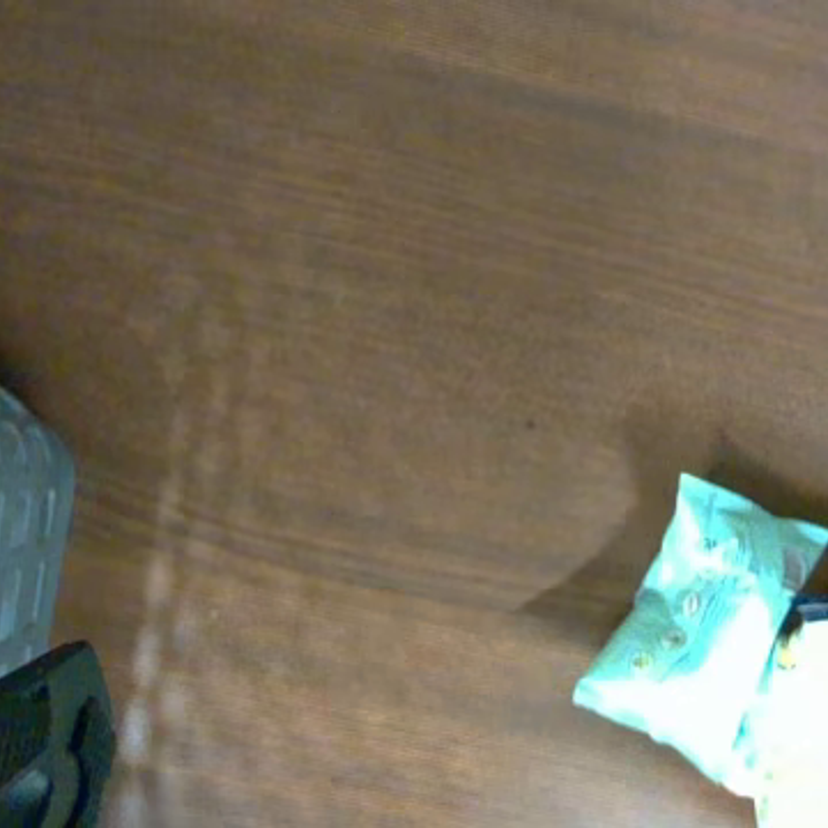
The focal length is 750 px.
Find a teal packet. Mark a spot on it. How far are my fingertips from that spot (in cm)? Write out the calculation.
Where the fingertips would meet: at (473, 680), depth ≈ 9.5 cm
Teal packet: at (670, 681), depth ≈ 33.6 cm
Ahead = object depth - fingertip depth = 33.6 - 9.5 = 24.1 cm
Right of the fingertips ≈ 8.6 cm
Down from the fingertips ≈ 8.6 cm
Distance = sqrt(ahead^2 + right^2 + down^2) = sqrt(24.1^2 + 8.6^2 + 8.6^2) = 27.0 cm
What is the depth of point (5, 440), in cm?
29.0
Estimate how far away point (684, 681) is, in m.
0.34
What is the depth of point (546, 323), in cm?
38.3
